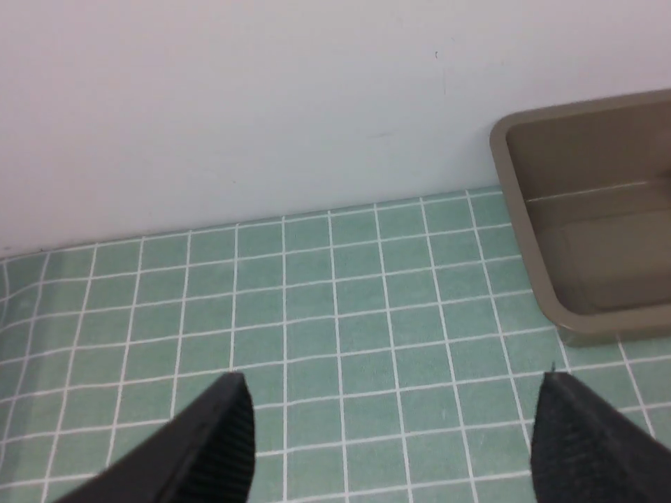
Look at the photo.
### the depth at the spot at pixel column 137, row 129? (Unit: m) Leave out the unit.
0.560

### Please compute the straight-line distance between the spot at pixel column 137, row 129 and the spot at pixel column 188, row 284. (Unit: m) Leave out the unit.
0.150

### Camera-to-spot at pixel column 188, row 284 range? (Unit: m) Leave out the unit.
0.614

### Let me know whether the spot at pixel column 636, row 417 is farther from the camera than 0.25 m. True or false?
True

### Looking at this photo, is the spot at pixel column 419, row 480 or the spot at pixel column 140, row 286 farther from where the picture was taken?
spot at pixel column 140, row 286

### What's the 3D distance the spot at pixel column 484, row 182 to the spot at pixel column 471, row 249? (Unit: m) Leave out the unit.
0.085

